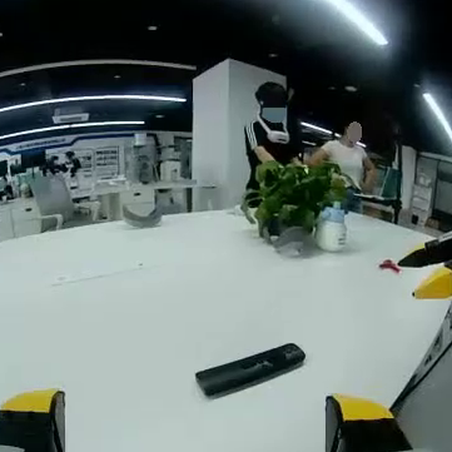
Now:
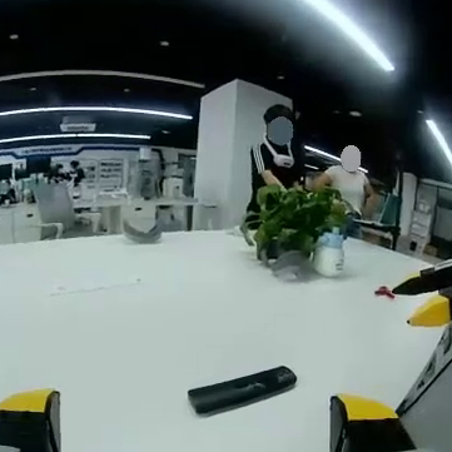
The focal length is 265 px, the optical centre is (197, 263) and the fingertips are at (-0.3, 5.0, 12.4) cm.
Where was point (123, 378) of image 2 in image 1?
[127, 366]
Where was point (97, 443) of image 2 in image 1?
[102, 436]
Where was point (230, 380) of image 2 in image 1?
[237, 360]
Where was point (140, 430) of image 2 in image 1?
[146, 417]
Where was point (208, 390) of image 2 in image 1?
[215, 371]
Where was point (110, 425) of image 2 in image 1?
[116, 415]
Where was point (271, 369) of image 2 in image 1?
[278, 347]
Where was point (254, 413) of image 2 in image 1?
[261, 395]
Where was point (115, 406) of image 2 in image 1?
[120, 395]
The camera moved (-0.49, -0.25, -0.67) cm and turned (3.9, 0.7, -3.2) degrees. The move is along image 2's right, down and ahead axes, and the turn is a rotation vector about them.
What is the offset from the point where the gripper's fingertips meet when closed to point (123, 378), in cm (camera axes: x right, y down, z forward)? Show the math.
In image 1: (127, 366)
Lens distortion: too large to triangulate
Depth by eye ≈ 33.0 cm
Right of the camera ≈ -10.3 cm
Down from the camera ≈ 15.8 cm
Offset = (right, down, depth) − fingertips = (-10.3, 15.8, 33.0) − (-0.3, 5.0, 12.4) = (-10.0, 10.8, 20.6) cm
Would the fingertips close on that exact spot? no
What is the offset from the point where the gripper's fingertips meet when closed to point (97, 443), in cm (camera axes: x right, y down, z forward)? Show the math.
In image 1: (102, 436)
Lens distortion: too large to triangulate
Depth by eye ≈ 22.2 cm
Right of the camera ≈ -10.9 cm
Down from the camera ≈ 19.4 cm
Offset = (right, down, depth) − fingertips = (-10.9, 19.4, 22.2) − (-0.3, 5.0, 12.4) = (-10.6, 14.4, 9.8) cm
Would the fingertips close on that exact spot? no
